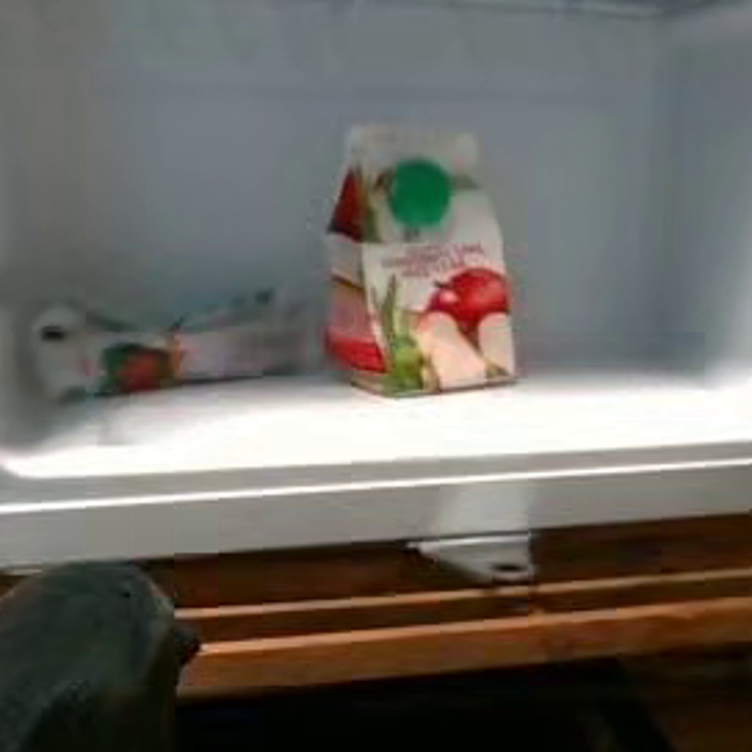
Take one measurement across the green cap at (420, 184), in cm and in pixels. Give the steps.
Real size ≈ 3.2 cm
Endpoints: (420, 158), (420, 228)
Size in pixels = 228 - 158 = 70 px
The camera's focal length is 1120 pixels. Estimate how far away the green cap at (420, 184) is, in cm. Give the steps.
Depth = focal length * real size / size in pixels = 1120 * 3.2 / 70 = 51.2 cm
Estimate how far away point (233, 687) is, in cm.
35.8
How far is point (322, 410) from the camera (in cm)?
49.4
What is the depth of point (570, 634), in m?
0.386
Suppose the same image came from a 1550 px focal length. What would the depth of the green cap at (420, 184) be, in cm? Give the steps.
Depth = focal length * real size / size in pixels = 1550 * 3.2 / 70 = 70.9 cm
